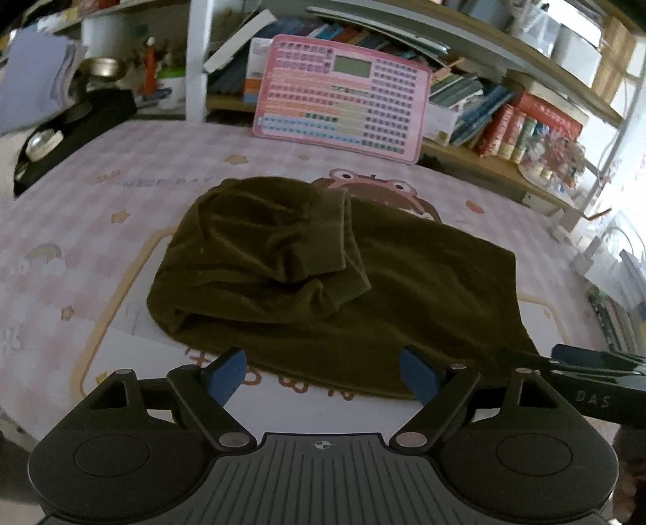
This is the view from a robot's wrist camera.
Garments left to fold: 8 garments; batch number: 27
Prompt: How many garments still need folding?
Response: 8 garments

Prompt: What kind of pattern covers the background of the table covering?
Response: It has a pale pink and white checked pattern.

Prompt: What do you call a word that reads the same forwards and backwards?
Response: A word that reads the same both ways is called a palindrome.

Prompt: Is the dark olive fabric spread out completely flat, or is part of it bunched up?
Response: Part of it is bunched up

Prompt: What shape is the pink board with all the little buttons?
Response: It is a rectangle with rounded corners.

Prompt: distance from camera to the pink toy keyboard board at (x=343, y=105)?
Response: 489 mm.

